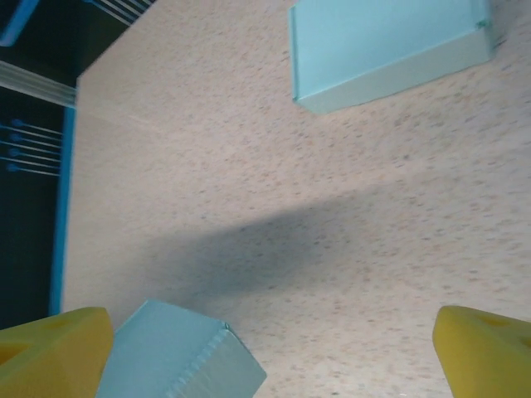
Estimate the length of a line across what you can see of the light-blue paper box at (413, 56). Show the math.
True span ~ 16.0 cm
Edges: (291, 56), (491, 56)
Span in the image = 491 - 291 = 200 px
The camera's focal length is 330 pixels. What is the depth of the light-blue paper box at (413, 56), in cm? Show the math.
Depth = focal length * true span / span in the image = 330 * 16.0 / 200 = 26.4 cm
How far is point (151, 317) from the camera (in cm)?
25.2
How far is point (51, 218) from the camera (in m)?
0.77
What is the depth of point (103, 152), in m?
0.64
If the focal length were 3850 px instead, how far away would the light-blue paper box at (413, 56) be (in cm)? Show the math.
Depth = focal length * true span / span in the image = 3850 * 16.0 / 200 = 308.0 cm
